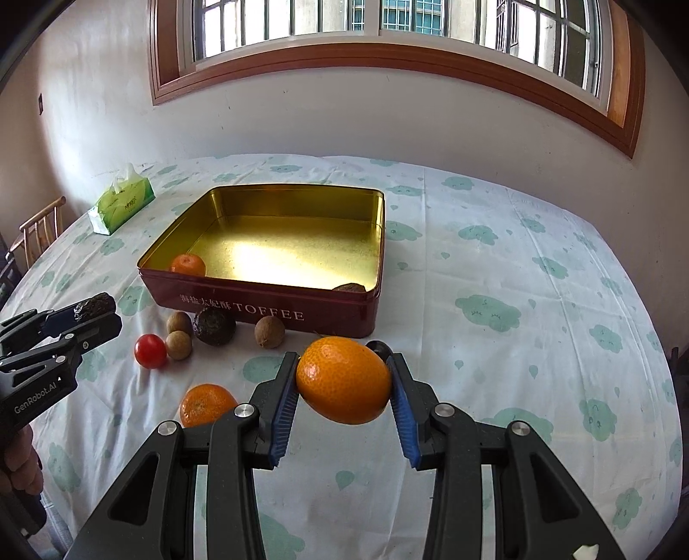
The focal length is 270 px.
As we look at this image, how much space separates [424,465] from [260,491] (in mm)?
126

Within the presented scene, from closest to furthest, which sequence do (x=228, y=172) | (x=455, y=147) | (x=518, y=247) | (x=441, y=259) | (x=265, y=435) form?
(x=265, y=435)
(x=441, y=259)
(x=518, y=247)
(x=228, y=172)
(x=455, y=147)

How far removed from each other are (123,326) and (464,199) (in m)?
0.525

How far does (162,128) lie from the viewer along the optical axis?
0.667 meters

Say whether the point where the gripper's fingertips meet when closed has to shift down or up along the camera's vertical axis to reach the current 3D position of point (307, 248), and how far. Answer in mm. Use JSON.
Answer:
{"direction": "up", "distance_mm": 87}

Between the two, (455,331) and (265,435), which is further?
(455,331)

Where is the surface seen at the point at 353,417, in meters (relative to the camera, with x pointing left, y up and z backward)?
(-0.004, -0.047, -0.093)

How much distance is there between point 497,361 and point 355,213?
23.7 centimetres

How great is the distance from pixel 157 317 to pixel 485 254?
0.382 meters

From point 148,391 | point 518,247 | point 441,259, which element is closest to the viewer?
point 148,391

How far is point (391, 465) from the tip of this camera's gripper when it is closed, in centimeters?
8.2

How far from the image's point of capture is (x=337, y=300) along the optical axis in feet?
0.611

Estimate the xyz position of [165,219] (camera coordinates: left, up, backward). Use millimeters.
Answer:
(301, 124, -361)

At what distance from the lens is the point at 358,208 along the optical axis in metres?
0.318

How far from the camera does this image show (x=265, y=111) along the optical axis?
58.7 centimetres

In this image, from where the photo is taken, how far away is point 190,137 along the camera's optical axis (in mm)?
682

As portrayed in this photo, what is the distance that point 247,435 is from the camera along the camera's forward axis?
68mm

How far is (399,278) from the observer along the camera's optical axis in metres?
0.264

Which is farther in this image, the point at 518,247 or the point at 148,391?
the point at 518,247

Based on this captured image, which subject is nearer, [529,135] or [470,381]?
[470,381]

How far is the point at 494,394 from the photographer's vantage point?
17.4 cm

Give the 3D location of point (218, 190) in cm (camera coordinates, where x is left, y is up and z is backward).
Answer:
(17.3, 14.1, -31.8)

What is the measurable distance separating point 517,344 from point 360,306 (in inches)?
6.15

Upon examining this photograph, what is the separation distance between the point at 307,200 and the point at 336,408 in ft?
0.930

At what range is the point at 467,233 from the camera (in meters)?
0.328

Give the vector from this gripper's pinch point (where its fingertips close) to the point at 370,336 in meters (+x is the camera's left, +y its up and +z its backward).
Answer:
(-0.021, 0.000, -0.086)

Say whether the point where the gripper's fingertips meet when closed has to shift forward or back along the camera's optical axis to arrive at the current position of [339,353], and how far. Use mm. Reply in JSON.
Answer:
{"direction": "back", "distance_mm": 29}
